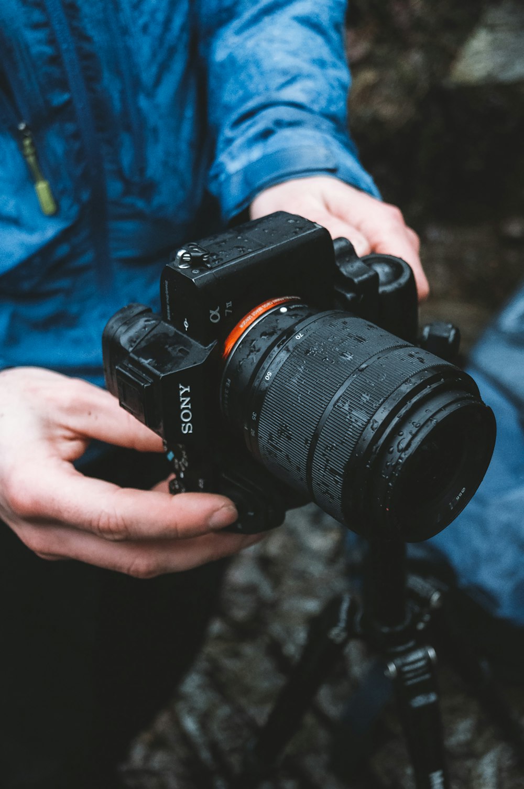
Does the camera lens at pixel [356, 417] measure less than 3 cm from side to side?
no

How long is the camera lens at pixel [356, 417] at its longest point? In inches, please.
about 4.3 in

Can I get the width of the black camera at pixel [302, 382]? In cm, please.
about 11.9 cm

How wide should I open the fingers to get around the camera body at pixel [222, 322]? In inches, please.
about 4.8 in

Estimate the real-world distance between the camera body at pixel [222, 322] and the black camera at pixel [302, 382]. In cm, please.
about 4.4 cm

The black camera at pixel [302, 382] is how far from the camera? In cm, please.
about 39.7 cm

